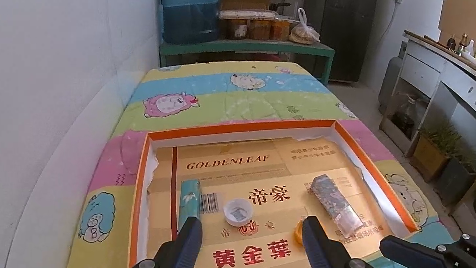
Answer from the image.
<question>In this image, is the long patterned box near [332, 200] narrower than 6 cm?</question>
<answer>Yes</answer>
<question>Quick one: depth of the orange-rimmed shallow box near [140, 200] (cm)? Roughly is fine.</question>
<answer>About 22 cm</answer>
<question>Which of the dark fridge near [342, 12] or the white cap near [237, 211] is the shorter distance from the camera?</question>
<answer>The white cap</answer>
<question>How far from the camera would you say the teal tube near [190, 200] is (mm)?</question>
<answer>About 231 mm</answer>
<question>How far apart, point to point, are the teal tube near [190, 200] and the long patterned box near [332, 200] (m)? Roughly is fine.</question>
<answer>About 0.16 m</answer>
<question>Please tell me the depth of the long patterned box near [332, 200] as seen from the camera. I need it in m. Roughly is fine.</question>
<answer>About 0.24 m</answer>
